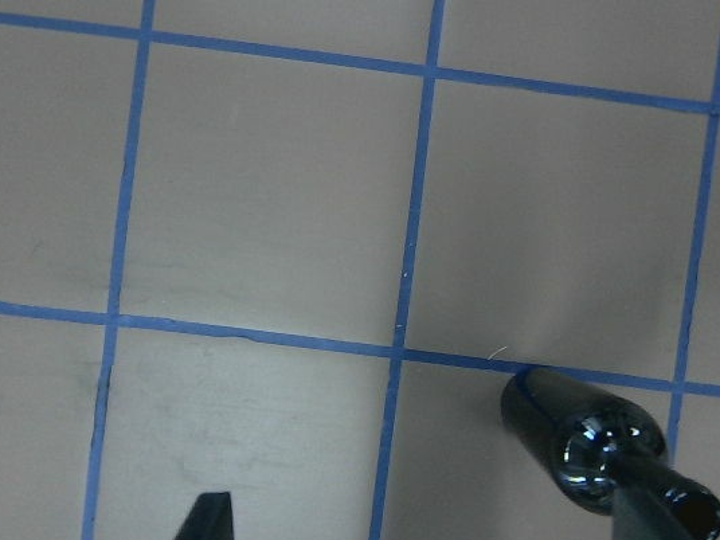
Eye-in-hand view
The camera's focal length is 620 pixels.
Prompt: distance camera point (63, 353)
Roughly is fine.
Response: 528 mm

Prompt: I'd like the distance from the camera to point (497, 26). Roughly is fine.
Response: 525 mm

Prompt: how far away is point (497, 26) from point (38, 7)
Roughly is fine.
Response: 386 mm

Prompt: How far does the camera sit from point (69, 250)? Roughly is fine.
Response: 527 mm

Prompt: Depth to point (433, 11), please. Roughly is fine.
Response: 525 mm

Prompt: How far from the camera would you say point (38, 7) is? Roughly is fine.
Response: 527 mm

